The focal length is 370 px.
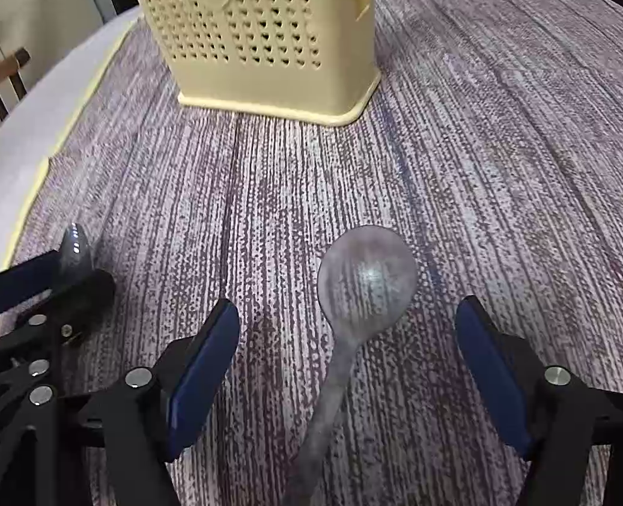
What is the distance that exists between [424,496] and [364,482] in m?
0.02

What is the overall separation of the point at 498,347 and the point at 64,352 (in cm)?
17.8

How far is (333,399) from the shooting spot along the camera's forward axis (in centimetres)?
12.0

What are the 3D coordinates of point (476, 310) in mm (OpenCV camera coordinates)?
(49, 18, 102)

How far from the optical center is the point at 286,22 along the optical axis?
0.483 feet

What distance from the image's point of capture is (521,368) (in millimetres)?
77

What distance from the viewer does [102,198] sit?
0.20 m

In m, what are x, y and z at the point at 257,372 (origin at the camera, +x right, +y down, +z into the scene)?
(-0.020, 0.044, 0.129)

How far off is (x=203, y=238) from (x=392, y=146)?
10.2cm

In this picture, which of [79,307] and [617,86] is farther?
[617,86]

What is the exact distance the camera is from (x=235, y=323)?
0.12 metres

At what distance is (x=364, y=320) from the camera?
0.13 metres

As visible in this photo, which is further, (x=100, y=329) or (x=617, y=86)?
(x=617, y=86)

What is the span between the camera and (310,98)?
0.18 metres

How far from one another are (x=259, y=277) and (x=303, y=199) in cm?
4.3

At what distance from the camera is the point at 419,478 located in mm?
100

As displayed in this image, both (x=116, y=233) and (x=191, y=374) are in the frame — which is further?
(x=116, y=233)

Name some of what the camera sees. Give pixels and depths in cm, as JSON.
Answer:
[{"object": "purple striped cloth", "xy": [557, 154], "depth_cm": 15.6}]
